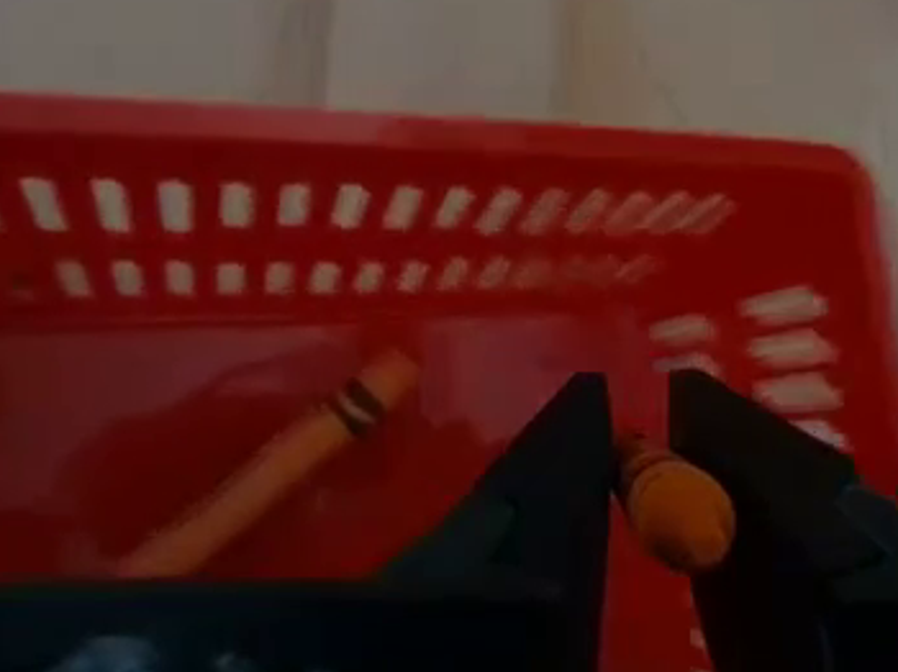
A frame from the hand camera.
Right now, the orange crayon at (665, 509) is 37 mm from the gripper tips.
